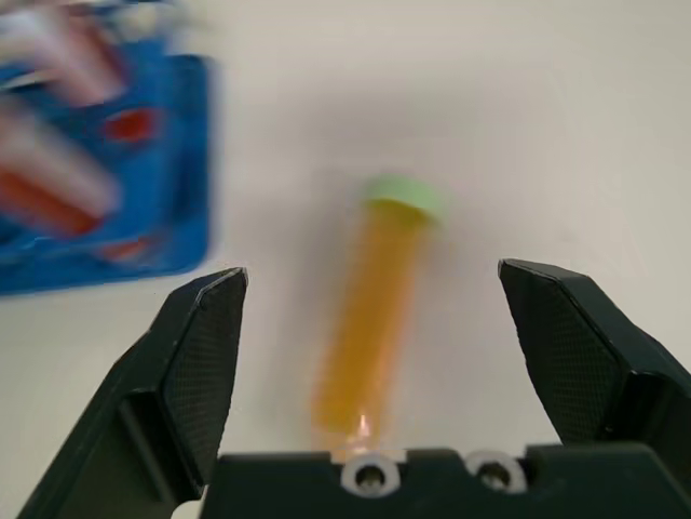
Input: Give me the range from the camera to pixel column 375, row 316.
Output: around 6 inches
Input: Which has the larger depth value, pixel column 212, row 407 or pixel column 379, row 444?
Output: pixel column 379, row 444
Input: Which is farther out, pixel column 126, row 358 or pixel column 414, row 177?
Output: pixel column 414, row 177
Input: i need the depth for pixel column 197, row 98
Output: around 9 inches
Input: Guess how far pixel column 137, row 277 is from the lens.
Output: around 8 inches
